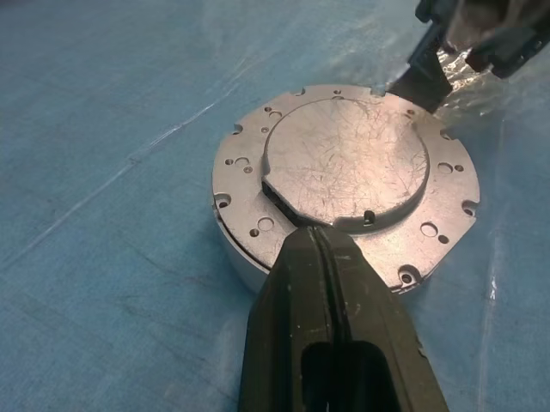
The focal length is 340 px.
Is the spot at [81, 243] further back in the scene than the lid at [344, 162]?
Answer: yep
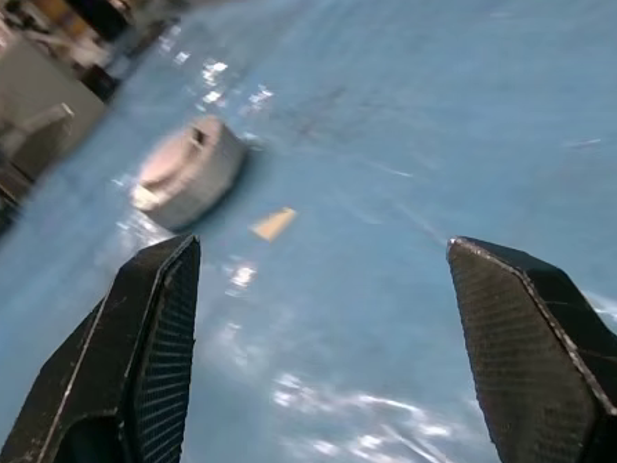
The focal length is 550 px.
Is the spot at [523, 64] further back in the scene than the motor housing at [189, 172]?
Answer: nope
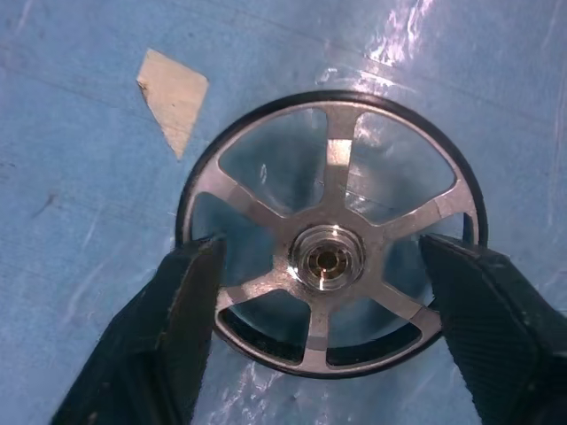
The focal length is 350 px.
Is the spoked rotor at [327, 257] further back in the scene than the spot at [51, 84]?
Answer: nope
